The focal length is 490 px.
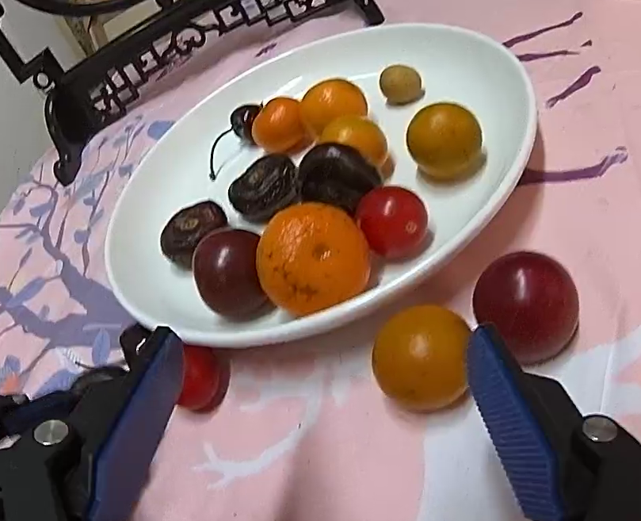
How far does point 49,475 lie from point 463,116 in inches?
8.05

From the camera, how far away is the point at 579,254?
176 mm

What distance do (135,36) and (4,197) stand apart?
103.1cm

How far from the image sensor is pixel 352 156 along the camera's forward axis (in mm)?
210

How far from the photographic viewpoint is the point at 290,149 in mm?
302

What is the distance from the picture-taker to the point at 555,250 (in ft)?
0.600

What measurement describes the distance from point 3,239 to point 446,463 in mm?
512

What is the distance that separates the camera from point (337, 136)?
9.29 inches

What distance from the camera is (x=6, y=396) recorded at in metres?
0.198

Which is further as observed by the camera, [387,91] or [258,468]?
[387,91]

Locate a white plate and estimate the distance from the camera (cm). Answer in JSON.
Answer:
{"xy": [494, 70], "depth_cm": 24.1}

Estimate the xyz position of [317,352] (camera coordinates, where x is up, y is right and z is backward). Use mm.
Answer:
(-39, -1, -205)

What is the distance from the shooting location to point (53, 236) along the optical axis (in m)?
0.408

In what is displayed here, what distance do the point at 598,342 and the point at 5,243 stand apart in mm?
543

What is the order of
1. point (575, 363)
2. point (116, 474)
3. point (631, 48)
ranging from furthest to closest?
point (631, 48)
point (575, 363)
point (116, 474)

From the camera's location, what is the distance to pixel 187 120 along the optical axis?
340 mm

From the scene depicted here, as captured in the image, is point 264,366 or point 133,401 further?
point 264,366

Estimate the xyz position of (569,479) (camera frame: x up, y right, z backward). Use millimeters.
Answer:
(-39, 42, -70)

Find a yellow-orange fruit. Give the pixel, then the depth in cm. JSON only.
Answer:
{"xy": [421, 358], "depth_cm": 15.1}
